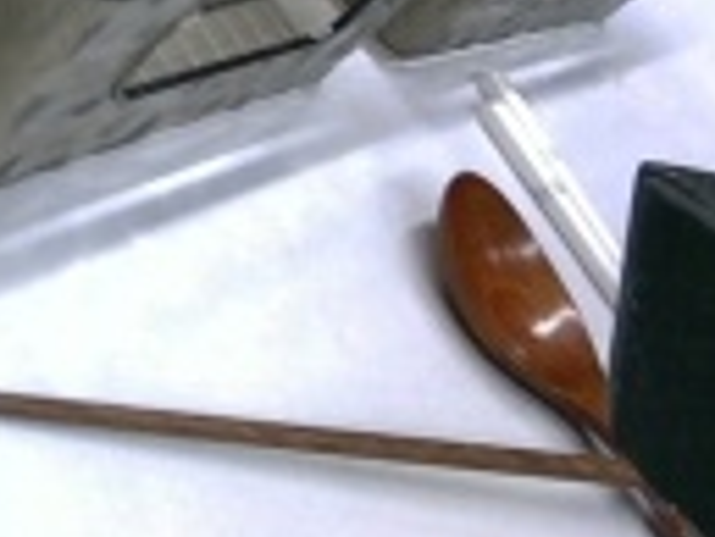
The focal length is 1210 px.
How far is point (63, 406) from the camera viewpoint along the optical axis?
24.1cm

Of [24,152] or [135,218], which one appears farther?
[135,218]

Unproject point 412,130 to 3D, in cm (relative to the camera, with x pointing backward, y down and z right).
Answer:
(-37.2, -4.2, 1.5)

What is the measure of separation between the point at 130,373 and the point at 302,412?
4.5 cm

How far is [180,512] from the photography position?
0.825ft

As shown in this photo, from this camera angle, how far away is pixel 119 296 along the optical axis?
268mm

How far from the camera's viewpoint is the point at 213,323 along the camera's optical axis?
282 millimetres

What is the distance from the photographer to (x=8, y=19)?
0.666 ft

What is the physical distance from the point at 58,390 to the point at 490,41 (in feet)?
0.751

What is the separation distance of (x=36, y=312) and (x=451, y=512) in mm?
113

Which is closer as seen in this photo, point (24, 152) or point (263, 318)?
point (24, 152)

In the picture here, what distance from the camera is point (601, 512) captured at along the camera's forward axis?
1.109ft

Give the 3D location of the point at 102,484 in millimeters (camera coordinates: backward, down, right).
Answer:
(-242, 44, -51)

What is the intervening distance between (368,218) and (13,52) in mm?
146

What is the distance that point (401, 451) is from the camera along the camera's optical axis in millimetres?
294

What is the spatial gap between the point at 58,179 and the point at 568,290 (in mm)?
170

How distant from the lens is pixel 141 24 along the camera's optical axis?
0.717 feet

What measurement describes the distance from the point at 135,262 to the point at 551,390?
4.66 inches

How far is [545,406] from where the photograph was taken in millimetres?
344

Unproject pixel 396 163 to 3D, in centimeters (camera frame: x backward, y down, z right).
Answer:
(-35.8, -3.1, 1.0)
